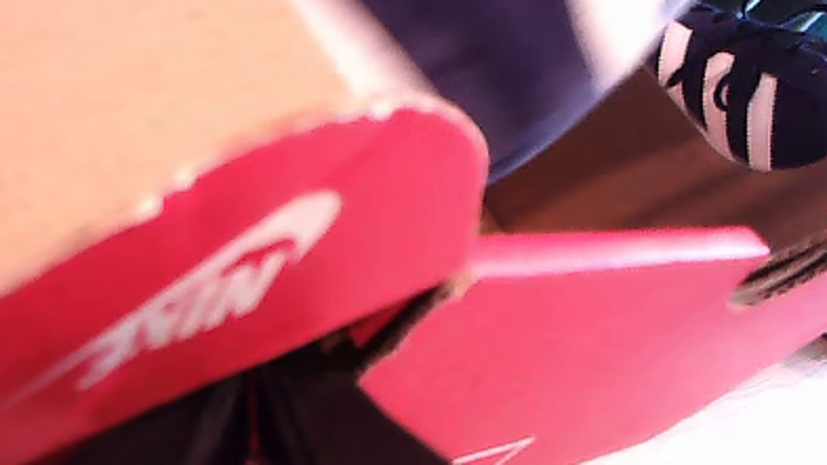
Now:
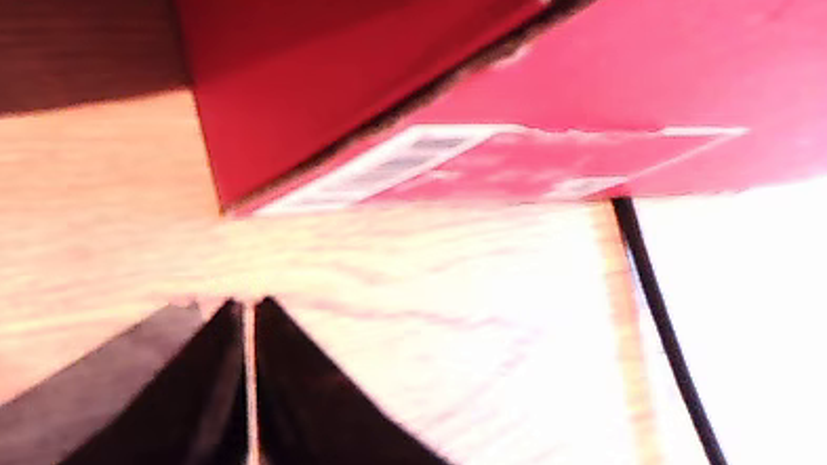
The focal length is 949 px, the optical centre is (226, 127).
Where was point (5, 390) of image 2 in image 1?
out of view
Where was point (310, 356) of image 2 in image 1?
on the gripper
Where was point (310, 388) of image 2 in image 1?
on the gripper
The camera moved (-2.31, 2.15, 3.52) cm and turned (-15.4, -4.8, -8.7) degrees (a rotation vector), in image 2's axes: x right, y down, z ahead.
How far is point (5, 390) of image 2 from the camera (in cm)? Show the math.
Same point in image 1: out of view, so can't triangulate
Estimated depth ~ 13.2 cm
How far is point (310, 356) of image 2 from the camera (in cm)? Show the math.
Same point in image 1: it moves with the camera, so can't triangulate
Estimated depth ~ 11.0 cm
